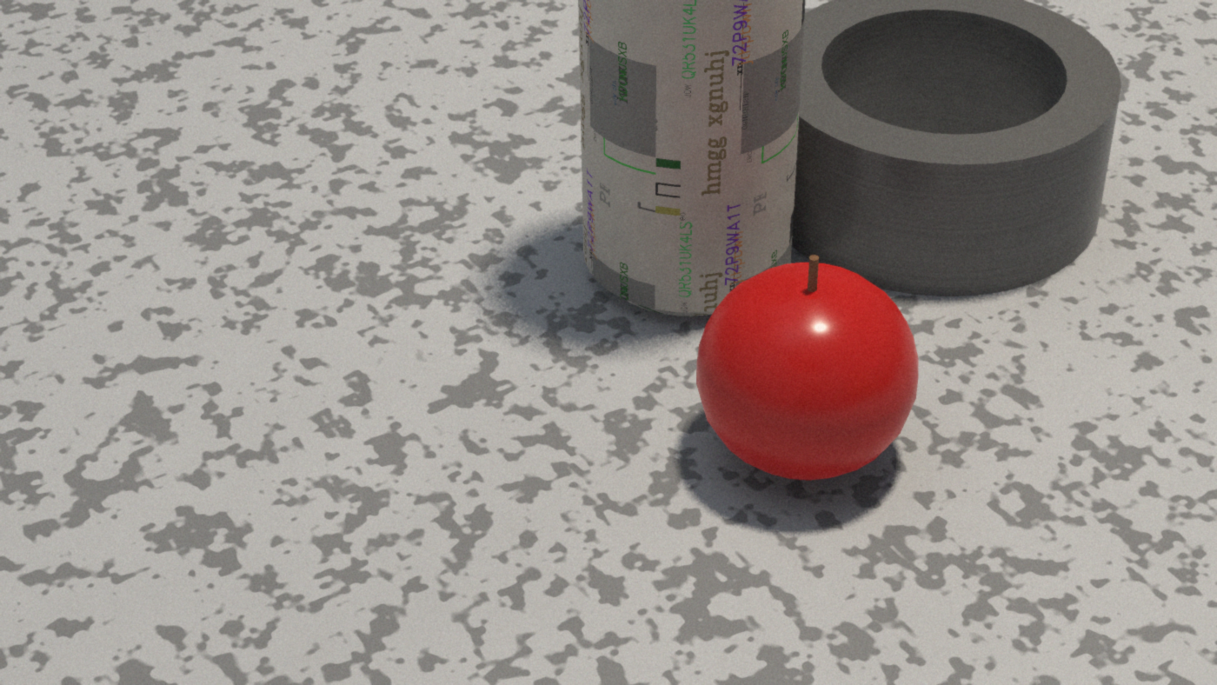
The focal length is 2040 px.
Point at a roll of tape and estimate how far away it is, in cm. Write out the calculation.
Location: (950, 183)
Endpoints: (798, 138), (1109, 155)
Span in pixels = sqrt((1109 - 798)^2 + (155 - 138)^2) = 311 px
Physical span ≈ 9.5 cm
Distance = focal length * physical span / span in pixels = 2040 * 9.5 / 311 = 62.3 cm
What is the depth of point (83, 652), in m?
0.510
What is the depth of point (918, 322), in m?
0.613
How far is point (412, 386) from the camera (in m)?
0.591
